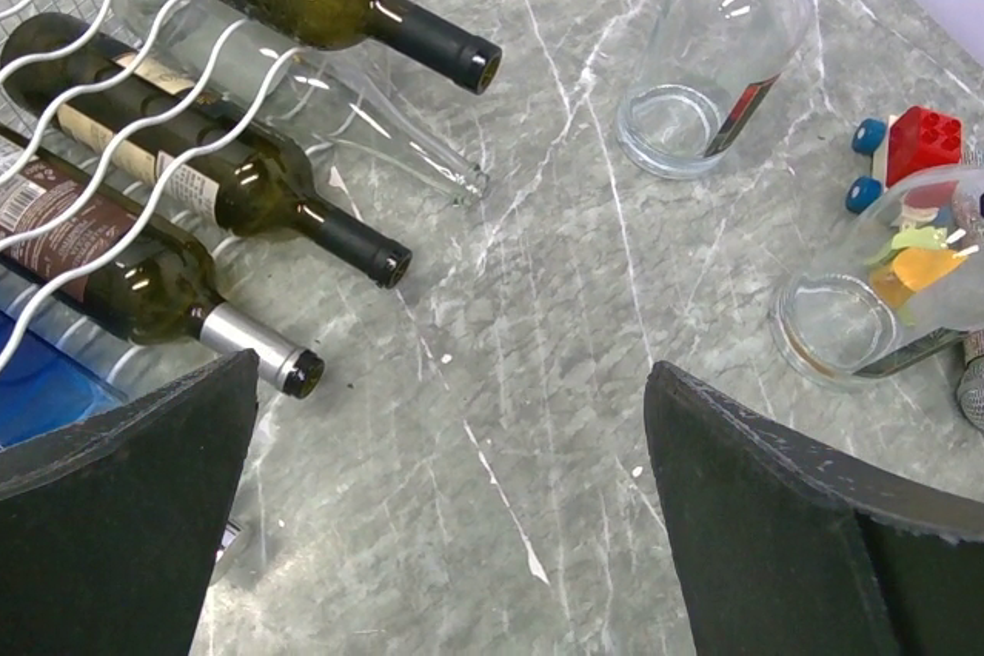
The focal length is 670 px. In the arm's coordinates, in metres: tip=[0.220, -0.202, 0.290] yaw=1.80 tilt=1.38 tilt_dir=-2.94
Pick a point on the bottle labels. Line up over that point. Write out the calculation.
Bottle labels: pixel (11, 202)
Going straight down, the gripper lands at: (407, 541)
Gap right in the image ~ -0.237 m
Gap up in the image ~ 0.164 m
Image right, in the arm's axes = (cos(yaw), sin(yaw)) = (cos(1.80), sin(1.80)) = (-0.227, 0.974)
Image up, in the arm's axes = (-sin(yaw), cos(yaw)) = (-0.974, -0.227)
Move = gap right * image right + gap up * image up = -0.237 * (-0.227, 0.974) + 0.164 * (-0.974, -0.227) = (-0.106, -0.268) m
Goal = tip + move = (0.220, -0.202) + (-0.106, -0.268) = (0.114, -0.470) m
Length of the move = sqrt((-0.106)**2 + (-0.268)**2) = 0.288 m
Lined up before the move (within 0.02 m)? 0.288 >= 0.02, so no
